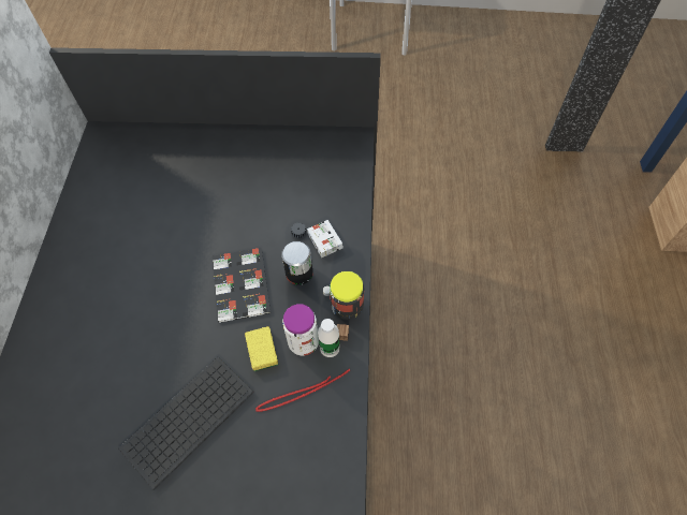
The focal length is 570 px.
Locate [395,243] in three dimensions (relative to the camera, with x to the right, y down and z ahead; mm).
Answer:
(224, -62, 2438)

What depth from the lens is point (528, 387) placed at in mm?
2104

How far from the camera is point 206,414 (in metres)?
1.33

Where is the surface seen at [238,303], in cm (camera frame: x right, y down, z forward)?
(-27.3, 11.9, 148.1)

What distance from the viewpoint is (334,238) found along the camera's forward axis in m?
1.56

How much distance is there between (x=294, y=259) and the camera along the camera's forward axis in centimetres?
143.0

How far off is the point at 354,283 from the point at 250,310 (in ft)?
0.95

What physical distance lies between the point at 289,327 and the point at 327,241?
1.106 feet

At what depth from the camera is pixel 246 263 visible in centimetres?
154.2

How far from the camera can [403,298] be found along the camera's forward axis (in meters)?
2.30

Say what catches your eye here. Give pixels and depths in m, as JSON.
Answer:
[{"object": "jar", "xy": [347, 295], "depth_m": 1.371}, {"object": "book", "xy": [240, 284], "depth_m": 1.509}]

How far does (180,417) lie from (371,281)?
1166 millimetres

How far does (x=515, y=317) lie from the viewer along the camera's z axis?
2.25m

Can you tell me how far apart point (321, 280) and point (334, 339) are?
0.779 ft

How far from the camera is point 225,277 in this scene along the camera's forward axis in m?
1.52

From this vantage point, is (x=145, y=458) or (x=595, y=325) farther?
(x=595, y=325)

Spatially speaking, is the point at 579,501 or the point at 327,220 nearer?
the point at 327,220
